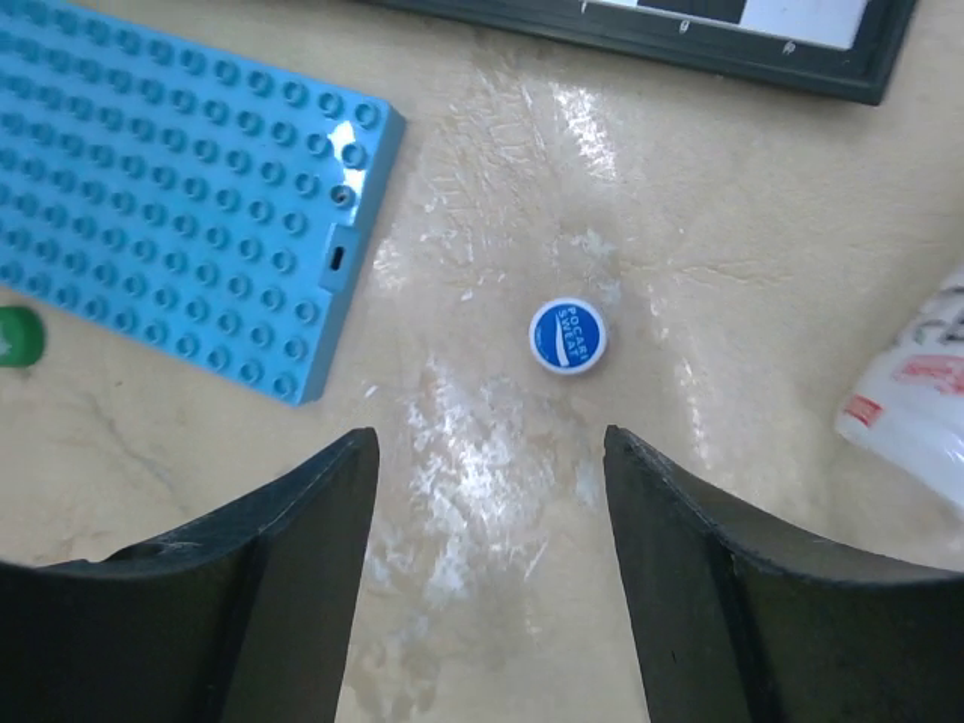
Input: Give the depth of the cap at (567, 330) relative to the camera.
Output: That's 22.2 centimetres.
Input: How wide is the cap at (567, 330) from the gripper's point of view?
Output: 2.9 centimetres, roughly.
